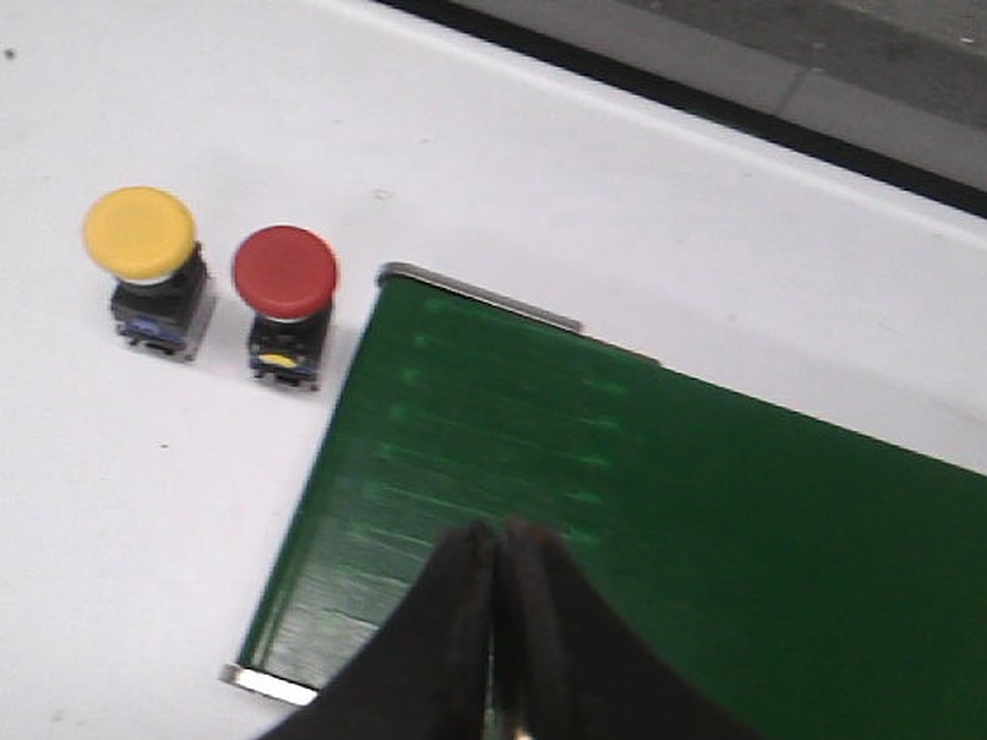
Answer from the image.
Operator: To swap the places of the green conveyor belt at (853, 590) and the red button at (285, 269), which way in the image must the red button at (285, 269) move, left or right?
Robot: Right
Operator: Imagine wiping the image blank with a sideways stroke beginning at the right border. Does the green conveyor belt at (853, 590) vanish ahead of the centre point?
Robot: Yes
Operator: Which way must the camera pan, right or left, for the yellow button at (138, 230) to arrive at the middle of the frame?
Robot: Left
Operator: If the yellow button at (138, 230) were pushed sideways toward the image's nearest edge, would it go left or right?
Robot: Left
